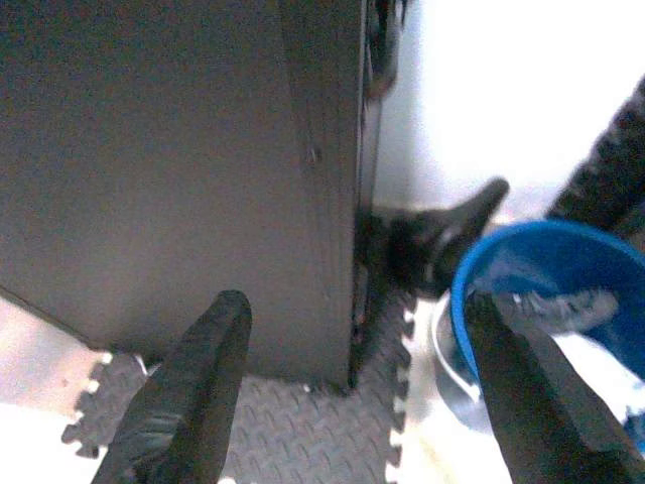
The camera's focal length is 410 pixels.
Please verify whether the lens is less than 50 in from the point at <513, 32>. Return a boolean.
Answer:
True
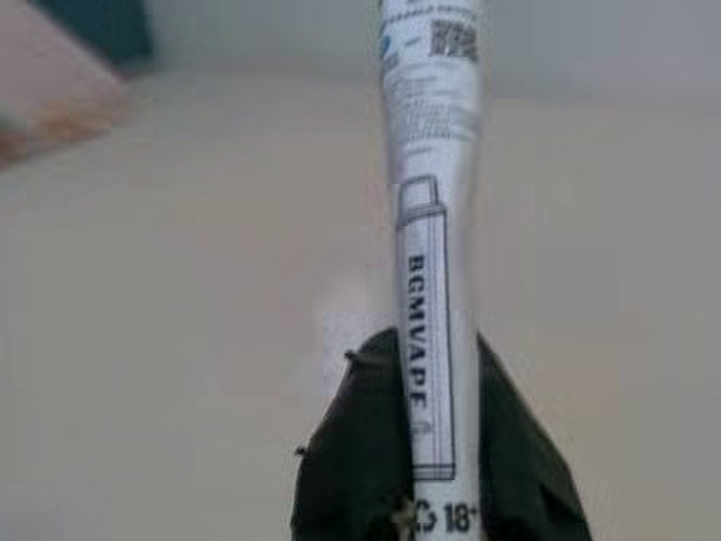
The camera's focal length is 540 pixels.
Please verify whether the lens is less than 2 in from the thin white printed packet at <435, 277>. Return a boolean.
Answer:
False
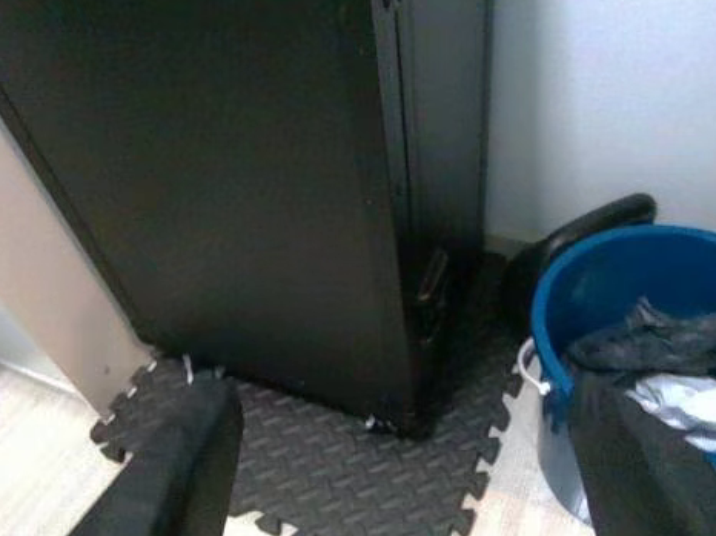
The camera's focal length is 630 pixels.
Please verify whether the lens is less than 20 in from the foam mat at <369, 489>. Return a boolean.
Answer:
False
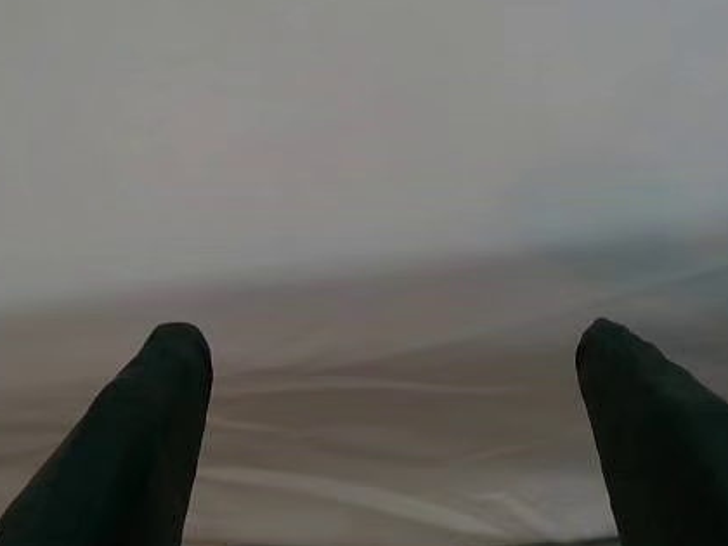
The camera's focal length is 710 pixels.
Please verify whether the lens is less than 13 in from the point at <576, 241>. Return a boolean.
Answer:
True
